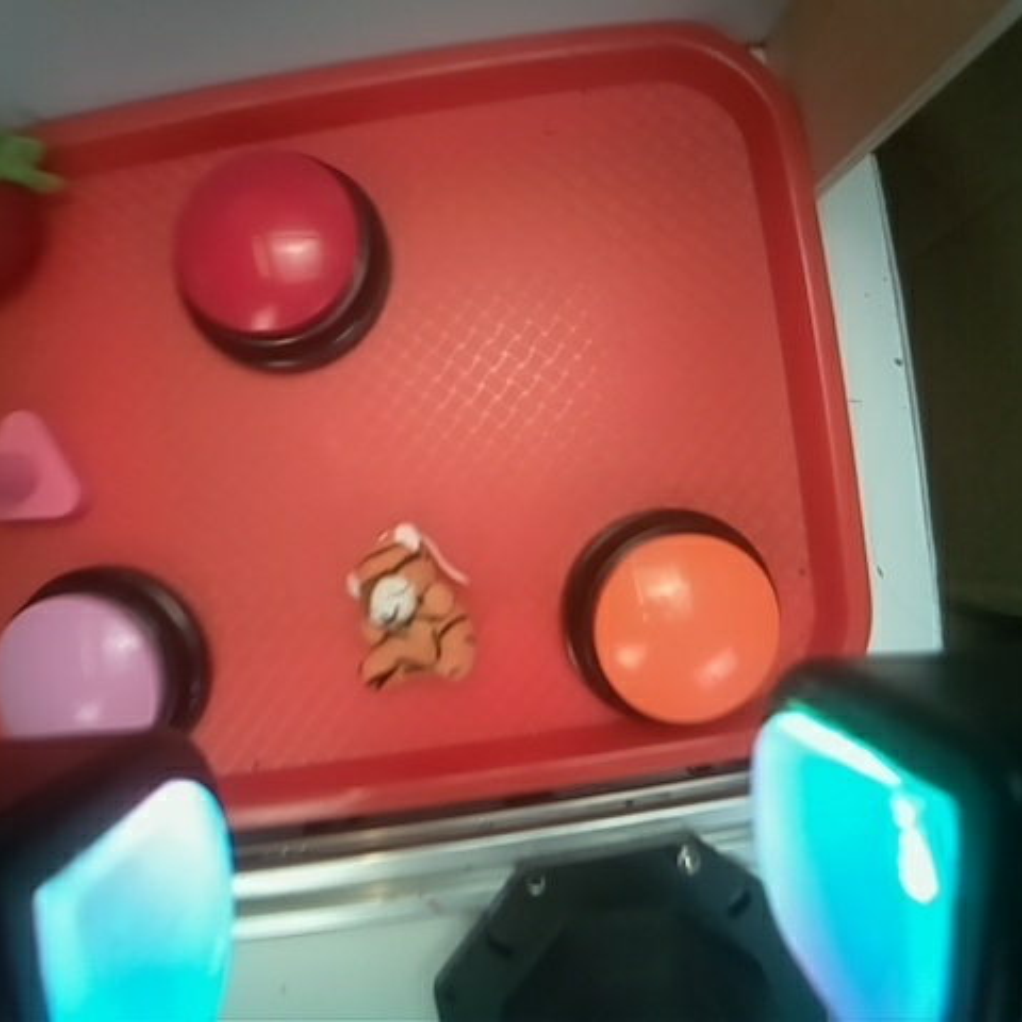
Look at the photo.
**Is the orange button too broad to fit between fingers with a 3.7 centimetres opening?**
Yes.

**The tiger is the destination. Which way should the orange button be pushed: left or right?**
Left.

